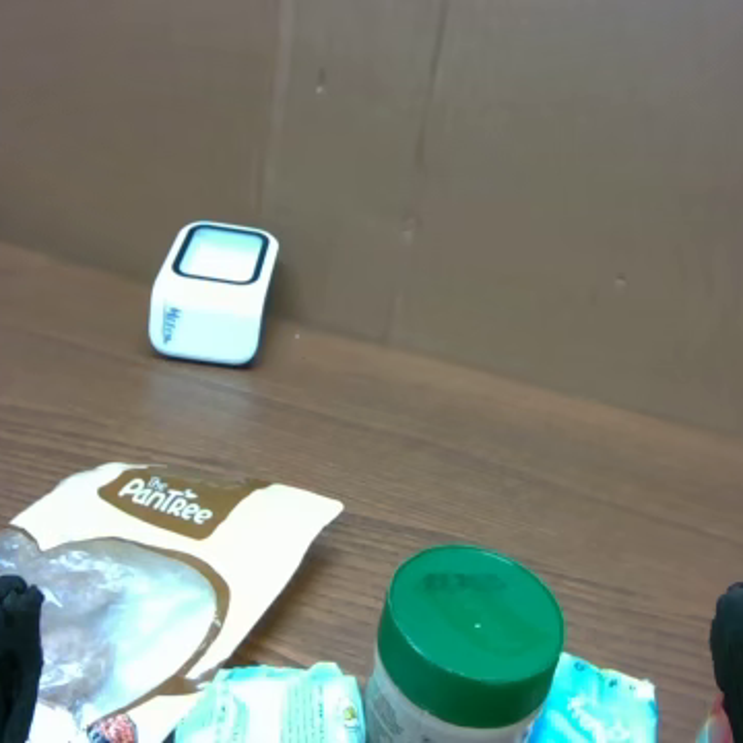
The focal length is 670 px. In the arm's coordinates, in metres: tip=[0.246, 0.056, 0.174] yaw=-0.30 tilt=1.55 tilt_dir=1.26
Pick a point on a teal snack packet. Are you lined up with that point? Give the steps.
Teal snack packet: at (601, 711)
Where the gripper would land, going straight down: below the image
Error right in the image ~ 0.115 m
Error up in the image ~ 0.116 m
Image right, in the arm's axes = (cos(yaw), sin(yaw)) = (cos(-0.30), sin(-0.30)) = (0.955, -0.296)
Image up, in the arm's axes = (-sin(yaw), cos(yaw)) = (0.296, 0.955)
Move = error right * image right + error up * image up = 0.115 * (0.955, -0.296) + 0.116 * (0.296, 0.955) = (0.144, 0.077) m
New position = tip + move = (0.246, 0.056) + (0.144, 0.077) = (0.390, 0.133) m
Distance to move = sqrt(0.144**2 + 0.077**2) = 0.163 m
Lined up (within 0.02 m)? 0.163 >= 0.02, so no
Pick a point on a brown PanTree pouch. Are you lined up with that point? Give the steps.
Brown PanTree pouch: at (157, 554)
Where the gripper would land, going straight down: below the image
Error right in the image ~ -0.084 m
Error up in the image ~ 0.169 m
Image right, in the arm's axes = (cos(yaw), sin(yaw)) = (cos(-0.30), sin(-0.30)) = (0.955, -0.296)
Image up, in the arm's axes = (-sin(yaw), cos(yaw)) = (0.296, 0.955)
Move = error right * image right + error up * image up = -0.084 * (0.955, -0.296) + 0.169 * (0.296, 0.955) = (-0.030, 0.186) m
New position = tip + move = (0.246, 0.056) + (-0.030, 0.186) = (0.216, 0.242) m
Distance to move = sqrt((-0.030)**2 + 0.186**2) = 0.188 m
Lined up (within 0.02 m)? 0.188 >= 0.02, so no
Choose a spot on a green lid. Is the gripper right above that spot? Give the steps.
Green lid: at (469, 647)
Where the gripper would land, going straight down: below the image
Error right in the image ~ 0.044 m
Error up in the image ~ 0.091 m
Image right, in the arm's axes = (cos(yaw), sin(yaw)) = (cos(-0.30), sin(-0.30)) = (0.955, -0.296)
Image up, in the arm's axes = (-sin(yaw), cos(yaw)) = (0.296, 0.955)
Move = error right * image right + error up * image up = 0.044 * (0.955, -0.296) + 0.091 * (0.296, 0.955) = (0.069, 0.074) m
New position = tip + move = (0.246, 0.056) + (0.069, 0.074) = (0.315, 0.130) m
Distance to move = sqrt(0.069**2 + 0.074**2) = 0.101 m
Lined up (within 0.02 m)? 0.101 >= 0.02, so no
